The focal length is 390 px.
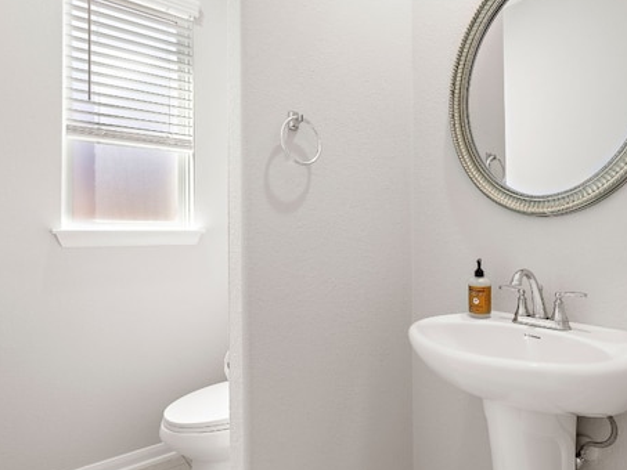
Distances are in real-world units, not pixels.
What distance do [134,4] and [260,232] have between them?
1.55m

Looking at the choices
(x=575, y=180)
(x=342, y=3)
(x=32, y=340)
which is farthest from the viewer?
(x=32, y=340)

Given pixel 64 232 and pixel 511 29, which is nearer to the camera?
pixel 511 29

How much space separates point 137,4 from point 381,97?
4.53ft

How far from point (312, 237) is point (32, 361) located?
4.51ft

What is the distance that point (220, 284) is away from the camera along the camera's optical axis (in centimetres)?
219

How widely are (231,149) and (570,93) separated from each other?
0.99m

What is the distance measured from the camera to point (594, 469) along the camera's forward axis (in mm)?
1131

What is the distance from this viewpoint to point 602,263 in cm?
109

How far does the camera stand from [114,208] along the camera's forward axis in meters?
1.90

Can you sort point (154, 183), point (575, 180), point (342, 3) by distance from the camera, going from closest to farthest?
point (575, 180) → point (342, 3) → point (154, 183)

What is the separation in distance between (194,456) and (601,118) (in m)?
1.74

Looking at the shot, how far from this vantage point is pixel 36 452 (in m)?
1.63

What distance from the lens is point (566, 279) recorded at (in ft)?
3.80

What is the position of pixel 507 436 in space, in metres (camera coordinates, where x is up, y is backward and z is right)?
(-0.52, -1.05, 0.50)

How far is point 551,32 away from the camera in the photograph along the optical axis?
3.89 feet

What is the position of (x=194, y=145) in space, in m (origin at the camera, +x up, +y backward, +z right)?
(0.49, -2.07, -0.65)

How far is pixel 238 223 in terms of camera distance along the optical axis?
1127 mm

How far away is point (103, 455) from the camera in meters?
1.80

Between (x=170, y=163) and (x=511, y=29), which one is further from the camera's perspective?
(x=170, y=163)

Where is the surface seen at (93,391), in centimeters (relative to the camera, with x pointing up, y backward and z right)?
(-73, -178, -104)

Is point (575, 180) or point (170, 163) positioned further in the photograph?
point (170, 163)

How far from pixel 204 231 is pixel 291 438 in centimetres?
120
